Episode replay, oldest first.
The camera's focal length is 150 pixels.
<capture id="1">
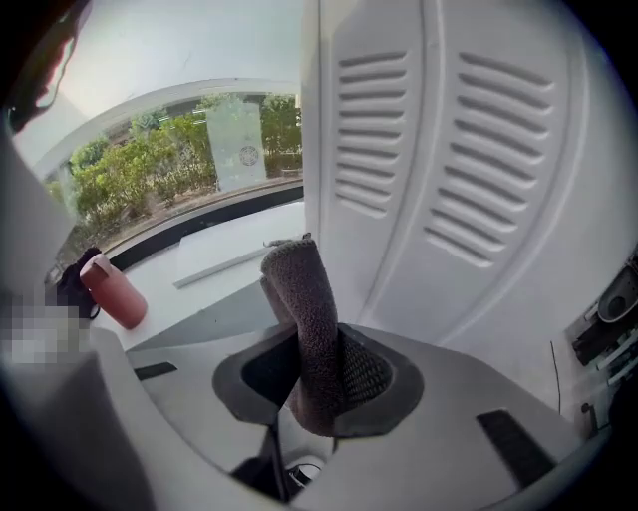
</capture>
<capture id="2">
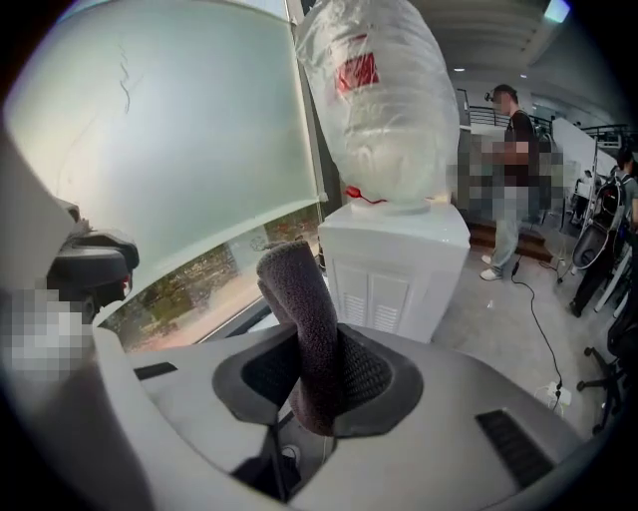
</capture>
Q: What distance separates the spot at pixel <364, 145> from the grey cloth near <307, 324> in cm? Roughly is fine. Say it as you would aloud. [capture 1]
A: Thirteen centimetres.
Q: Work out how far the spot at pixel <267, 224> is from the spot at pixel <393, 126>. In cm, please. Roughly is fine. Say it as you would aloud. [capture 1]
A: Thirty-seven centimetres.
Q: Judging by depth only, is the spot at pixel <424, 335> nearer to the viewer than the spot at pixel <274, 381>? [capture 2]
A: Nope.
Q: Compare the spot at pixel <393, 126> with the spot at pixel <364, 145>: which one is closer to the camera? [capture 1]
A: The spot at pixel <393, 126>.
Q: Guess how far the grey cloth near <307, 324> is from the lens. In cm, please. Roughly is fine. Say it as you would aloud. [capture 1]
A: Nine centimetres.
